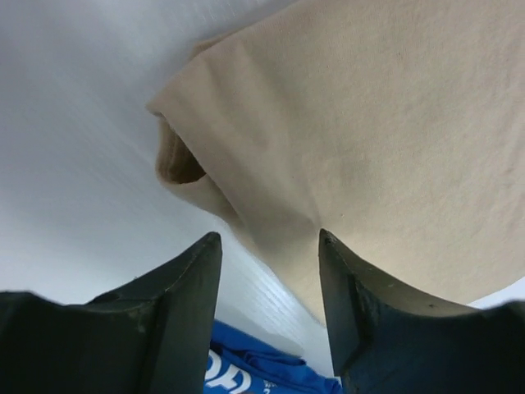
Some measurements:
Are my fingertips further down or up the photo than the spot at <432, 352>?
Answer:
up
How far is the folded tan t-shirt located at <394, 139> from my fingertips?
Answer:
77 mm
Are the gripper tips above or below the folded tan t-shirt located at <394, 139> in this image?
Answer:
below
